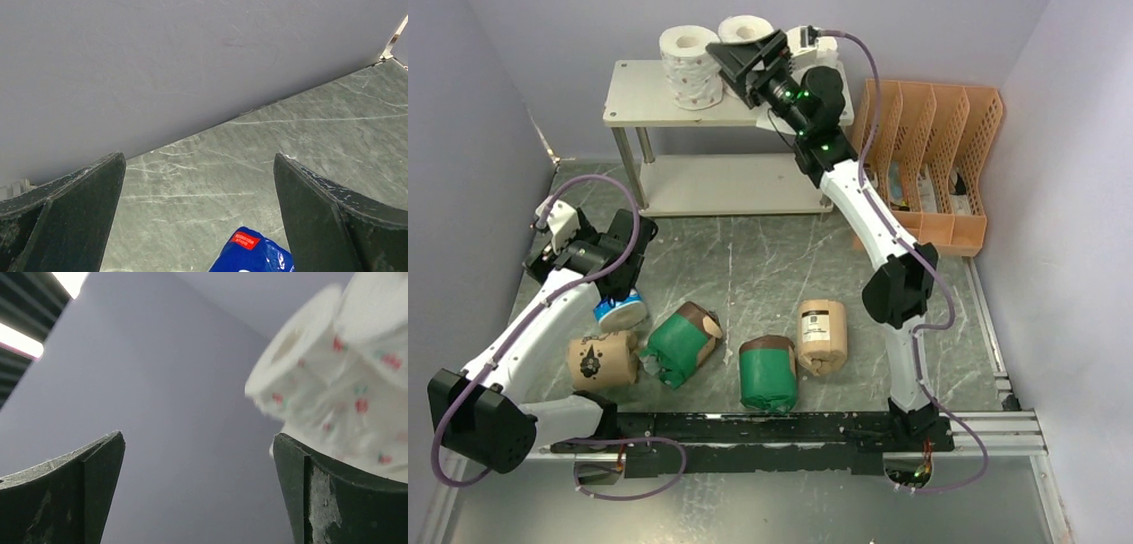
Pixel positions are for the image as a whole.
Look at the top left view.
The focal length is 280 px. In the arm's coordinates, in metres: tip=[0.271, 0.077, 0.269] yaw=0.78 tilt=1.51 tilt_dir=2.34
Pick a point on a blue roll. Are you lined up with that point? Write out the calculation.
Blue roll: at (256, 271)
Where the gripper would land if lowered straight down: (204, 262)
Error right in the picture ≈ 0.047 m
Error up in the picture ≈ -0.028 m
Picture right, in the arm's axes = (cos(yaw), sin(yaw)) = (cos(0.78), sin(0.78)) = (0.711, 0.703)
Picture up, in the arm's axes = (-sin(yaw), cos(yaw)) = (-0.703, 0.711)
Move = error right · picture right + error up · picture up = 0.047 · (0.711, 0.703) + (-0.028) · (-0.703, 0.711) = (0.053, 0.013) m
Target = tip + move = (0.271, 0.077) + (0.053, 0.013) = (0.324, 0.090) m
Length of the move = √(0.053² + 0.013²) = 0.055 m
Lined up (within 0.02 m)? 0.055 ≥ 0.02, so no
